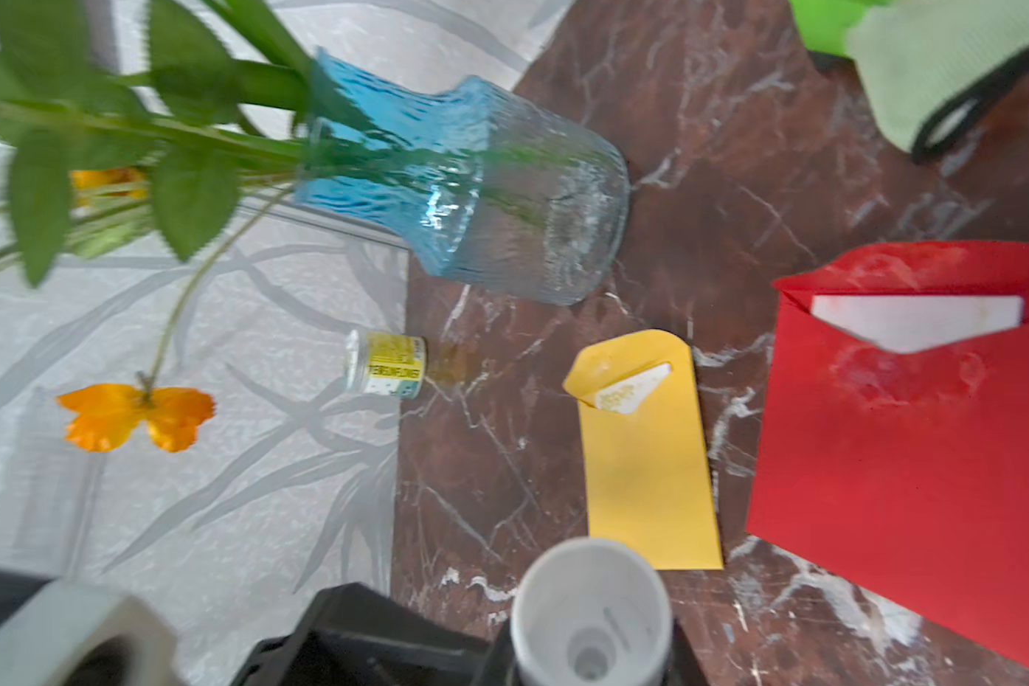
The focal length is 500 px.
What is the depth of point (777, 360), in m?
0.237
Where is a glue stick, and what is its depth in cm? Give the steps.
Location: (610, 618)
Opposite edges: (518, 666), (665, 666)
Size in pixels = 665 - 518 = 147 px
Real size ≈ 2.0 cm
Depth = focal length · real size / size in pixels = 500 · 2.0 / 147 = 6.8 cm
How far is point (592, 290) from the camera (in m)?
0.374
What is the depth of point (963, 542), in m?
0.171
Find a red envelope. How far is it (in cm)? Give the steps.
Location: (920, 452)
Opposite edges: (890, 599), (950, 242)
Size in pixels = √((950 - 890)² + (599 - 242)²) = 362 px
Real size ≈ 12.2 cm
Depth = focal length · real size / size in pixels = 500 · 12.2 / 362 = 16.9 cm
